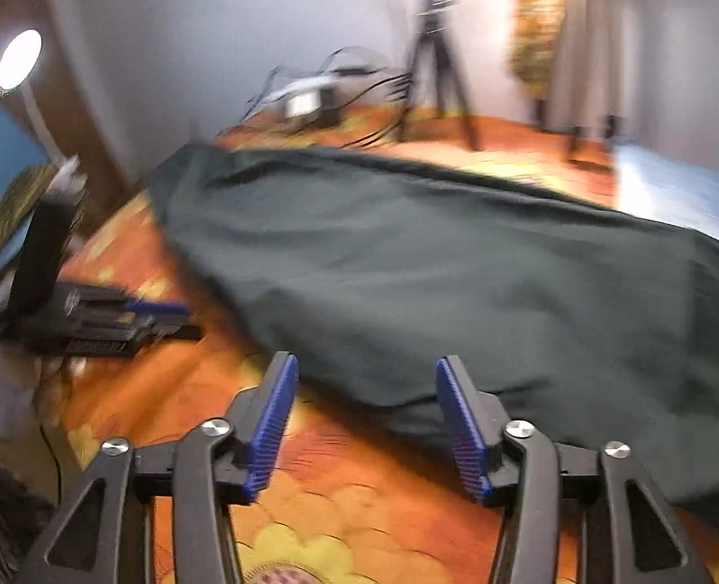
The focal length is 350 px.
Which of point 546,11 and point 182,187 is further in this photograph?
point 182,187

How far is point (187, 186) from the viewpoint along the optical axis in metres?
0.469

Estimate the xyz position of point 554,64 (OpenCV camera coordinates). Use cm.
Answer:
(24.6, -28.3, 31.5)

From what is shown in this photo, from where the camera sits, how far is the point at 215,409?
0.230 metres

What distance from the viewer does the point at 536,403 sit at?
18.0cm

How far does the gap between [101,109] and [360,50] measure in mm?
1518

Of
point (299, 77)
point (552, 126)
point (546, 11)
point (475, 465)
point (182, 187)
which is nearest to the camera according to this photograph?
point (475, 465)

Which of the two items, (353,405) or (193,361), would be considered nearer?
(353,405)

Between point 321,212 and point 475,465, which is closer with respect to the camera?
point 475,465

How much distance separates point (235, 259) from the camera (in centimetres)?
33.2

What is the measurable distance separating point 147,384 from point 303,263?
178mm

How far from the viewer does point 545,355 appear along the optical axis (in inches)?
7.88

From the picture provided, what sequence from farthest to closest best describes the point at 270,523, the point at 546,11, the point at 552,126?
1. the point at 552,126
2. the point at 546,11
3. the point at 270,523

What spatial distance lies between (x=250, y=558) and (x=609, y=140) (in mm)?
555

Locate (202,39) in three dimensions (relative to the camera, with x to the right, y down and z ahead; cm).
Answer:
(-39.0, -61.5, 61.8)

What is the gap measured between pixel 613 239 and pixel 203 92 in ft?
3.236

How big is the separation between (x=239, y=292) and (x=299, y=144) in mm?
315

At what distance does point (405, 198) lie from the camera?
328mm

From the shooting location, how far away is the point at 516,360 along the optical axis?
0.202 metres

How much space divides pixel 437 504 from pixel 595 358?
135 millimetres

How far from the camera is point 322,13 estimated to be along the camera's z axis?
44.1 centimetres

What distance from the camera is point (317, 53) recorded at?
0.514 m

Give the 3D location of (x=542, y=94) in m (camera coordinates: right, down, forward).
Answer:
(0.239, -0.255, 0.351)
